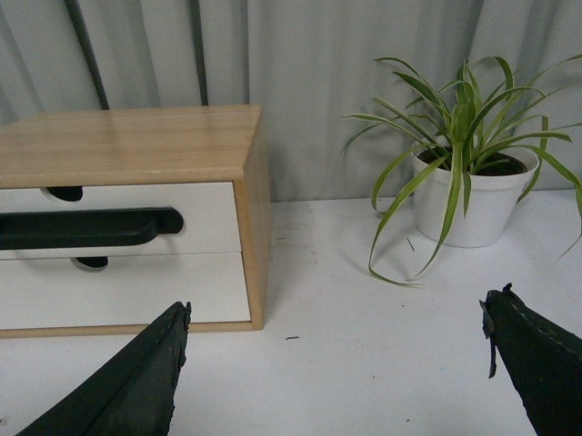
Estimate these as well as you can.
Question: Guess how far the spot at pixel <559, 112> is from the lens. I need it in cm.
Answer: 59 cm

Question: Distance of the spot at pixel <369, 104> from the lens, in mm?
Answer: 599 mm

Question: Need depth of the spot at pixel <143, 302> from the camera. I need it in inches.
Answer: 16 in

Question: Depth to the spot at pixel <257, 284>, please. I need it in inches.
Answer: 16 in

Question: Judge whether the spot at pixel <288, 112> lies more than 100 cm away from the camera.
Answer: No

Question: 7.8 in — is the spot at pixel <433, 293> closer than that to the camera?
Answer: No

